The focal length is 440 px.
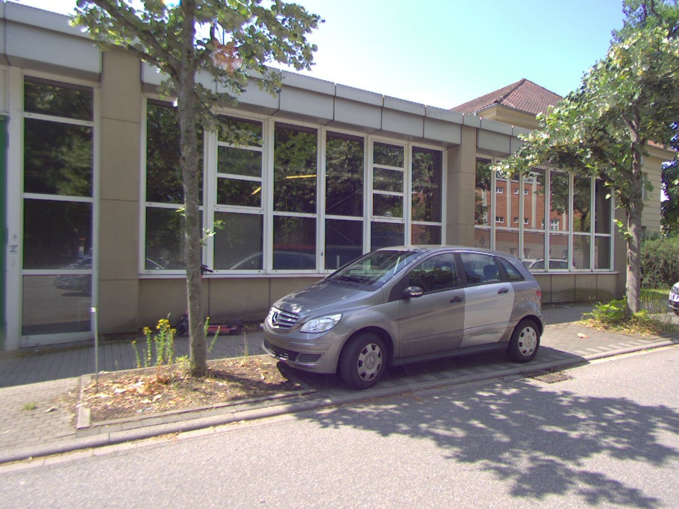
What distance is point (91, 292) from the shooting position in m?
7.45

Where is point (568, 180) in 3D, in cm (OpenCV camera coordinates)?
(732, -227, 1360)

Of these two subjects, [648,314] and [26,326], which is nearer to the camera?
[26,326]

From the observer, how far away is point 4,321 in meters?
6.89

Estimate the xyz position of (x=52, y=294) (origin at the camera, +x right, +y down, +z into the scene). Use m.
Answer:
(-4.90, 0.65, 7.69)

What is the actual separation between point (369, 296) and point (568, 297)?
35.7 feet

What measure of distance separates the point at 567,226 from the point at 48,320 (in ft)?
44.8

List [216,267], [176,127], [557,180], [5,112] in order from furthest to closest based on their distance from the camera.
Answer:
[557,180] → [216,267] → [5,112] → [176,127]

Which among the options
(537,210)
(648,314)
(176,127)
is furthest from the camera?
(537,210)

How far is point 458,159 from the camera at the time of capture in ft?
35.1

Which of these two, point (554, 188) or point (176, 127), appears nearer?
point (176, 127)

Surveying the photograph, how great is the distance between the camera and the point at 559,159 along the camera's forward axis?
846cm

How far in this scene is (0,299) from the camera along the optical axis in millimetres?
6898

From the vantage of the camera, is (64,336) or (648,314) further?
(648,314)

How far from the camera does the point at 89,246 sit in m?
7.44

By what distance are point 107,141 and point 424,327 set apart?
18.7 feet

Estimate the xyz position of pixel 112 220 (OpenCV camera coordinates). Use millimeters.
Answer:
(-3637, -527, 7175)

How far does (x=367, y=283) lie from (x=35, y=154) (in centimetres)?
2268

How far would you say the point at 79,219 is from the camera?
7.39 metres

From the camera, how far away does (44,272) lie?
7187 millimetres

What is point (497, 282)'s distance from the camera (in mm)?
6048

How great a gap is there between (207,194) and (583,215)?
1380 cm

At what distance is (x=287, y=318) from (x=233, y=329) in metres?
3.25
